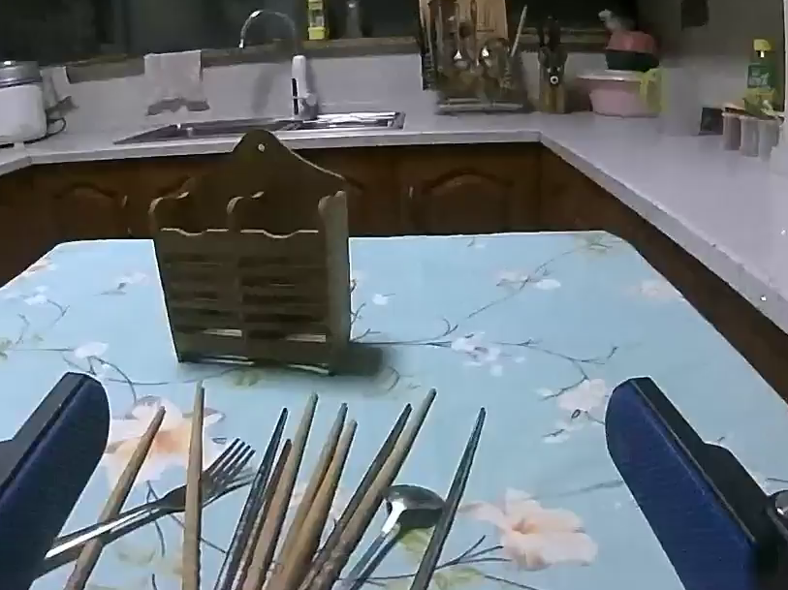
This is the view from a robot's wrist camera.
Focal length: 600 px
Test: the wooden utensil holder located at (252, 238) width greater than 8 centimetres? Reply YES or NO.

YES

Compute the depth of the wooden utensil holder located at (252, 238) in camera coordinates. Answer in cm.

approx. 44.4 centimetres

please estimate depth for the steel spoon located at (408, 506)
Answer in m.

approx. 0.302 metres

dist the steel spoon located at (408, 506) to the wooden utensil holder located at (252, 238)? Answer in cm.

approx. 22.7 centimetres

